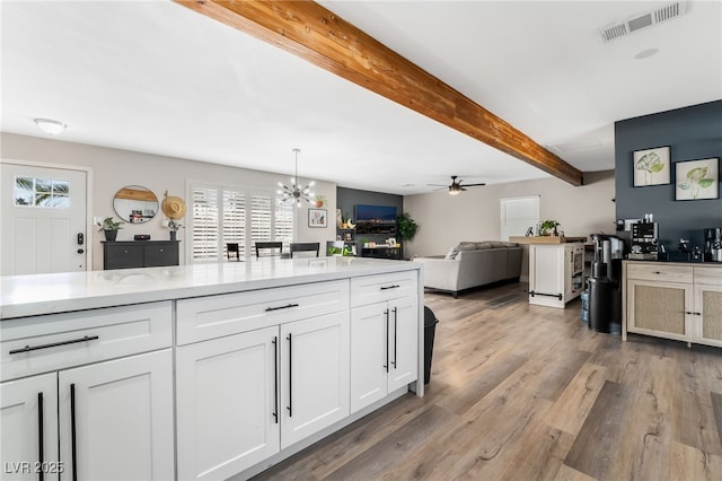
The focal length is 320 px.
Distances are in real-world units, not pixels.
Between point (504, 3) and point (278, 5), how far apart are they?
4.46 ft

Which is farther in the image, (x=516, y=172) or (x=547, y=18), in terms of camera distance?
(x=516, y=172)

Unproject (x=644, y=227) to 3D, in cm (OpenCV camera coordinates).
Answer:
(312, -14, 348)

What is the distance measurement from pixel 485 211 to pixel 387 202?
3.02m

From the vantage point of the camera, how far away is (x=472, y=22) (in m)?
2.09

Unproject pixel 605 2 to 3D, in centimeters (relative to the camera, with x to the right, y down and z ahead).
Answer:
(150, -145, 194)

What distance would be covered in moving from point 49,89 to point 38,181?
2143 millimetres

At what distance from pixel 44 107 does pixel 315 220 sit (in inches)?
191

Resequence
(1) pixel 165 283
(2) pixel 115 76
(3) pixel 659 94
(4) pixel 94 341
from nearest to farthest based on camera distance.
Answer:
(4) pixel 94 341 → (1) pixel 165 283 → (2) pixel 115 76 → (3) pixel 659 94

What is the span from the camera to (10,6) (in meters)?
1.86

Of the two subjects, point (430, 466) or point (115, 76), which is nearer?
point (430, 466)

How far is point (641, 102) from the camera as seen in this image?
336 cm

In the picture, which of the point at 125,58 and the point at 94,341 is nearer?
the point at 94,341

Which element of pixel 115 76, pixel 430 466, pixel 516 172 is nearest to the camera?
pixel 430 466

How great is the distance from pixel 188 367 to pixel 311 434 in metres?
0.76

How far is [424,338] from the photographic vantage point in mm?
2354

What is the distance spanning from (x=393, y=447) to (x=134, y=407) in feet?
4.07

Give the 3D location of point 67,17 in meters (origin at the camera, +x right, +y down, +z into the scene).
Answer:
(-1.82, -1.38, 1.96)

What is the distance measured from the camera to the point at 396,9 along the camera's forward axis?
199 centimetres

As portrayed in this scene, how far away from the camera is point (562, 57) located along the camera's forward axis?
2.51 m

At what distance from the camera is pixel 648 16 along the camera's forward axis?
81.2 inches

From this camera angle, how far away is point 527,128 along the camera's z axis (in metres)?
4.18

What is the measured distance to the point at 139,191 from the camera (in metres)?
5.11
